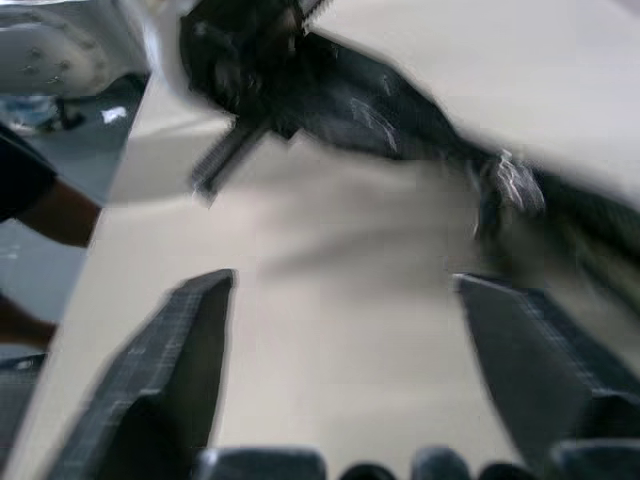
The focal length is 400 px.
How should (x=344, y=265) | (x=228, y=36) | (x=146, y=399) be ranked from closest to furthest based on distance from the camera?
(x=146, y=399) < (x=228, y=36) < (x=344, y=265)

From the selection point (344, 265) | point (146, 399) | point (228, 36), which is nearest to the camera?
point (146, 399)

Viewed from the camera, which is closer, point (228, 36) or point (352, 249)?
point (228, 36)

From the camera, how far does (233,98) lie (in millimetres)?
159

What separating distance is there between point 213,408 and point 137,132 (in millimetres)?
288

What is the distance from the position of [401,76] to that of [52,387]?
0.685ft

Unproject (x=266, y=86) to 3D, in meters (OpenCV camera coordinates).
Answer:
(-0.019, -0.061, 0.158)

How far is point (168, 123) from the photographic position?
1.020 ft

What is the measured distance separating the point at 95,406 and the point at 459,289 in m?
0.08

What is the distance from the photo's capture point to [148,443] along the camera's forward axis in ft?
0.20

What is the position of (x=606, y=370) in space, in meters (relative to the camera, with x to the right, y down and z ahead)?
(0.046, 0.020, 0.061)

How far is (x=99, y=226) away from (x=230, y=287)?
19.0 cm

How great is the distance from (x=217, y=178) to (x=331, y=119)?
0.164 ft

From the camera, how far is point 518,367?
0.07 metres

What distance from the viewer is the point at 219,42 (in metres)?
0.14

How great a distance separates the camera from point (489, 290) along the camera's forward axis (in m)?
0.09

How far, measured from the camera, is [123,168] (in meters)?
0.28

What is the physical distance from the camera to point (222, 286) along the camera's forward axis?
0.09 meters

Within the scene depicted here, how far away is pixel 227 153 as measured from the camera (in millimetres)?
154

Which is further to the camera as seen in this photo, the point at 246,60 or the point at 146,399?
the point at 246,60

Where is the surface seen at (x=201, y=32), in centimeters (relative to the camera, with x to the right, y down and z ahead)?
(-4.1, -7.5, 14.2)

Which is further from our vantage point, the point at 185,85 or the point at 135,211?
the point at 135,211

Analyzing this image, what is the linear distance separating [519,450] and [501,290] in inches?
1.21
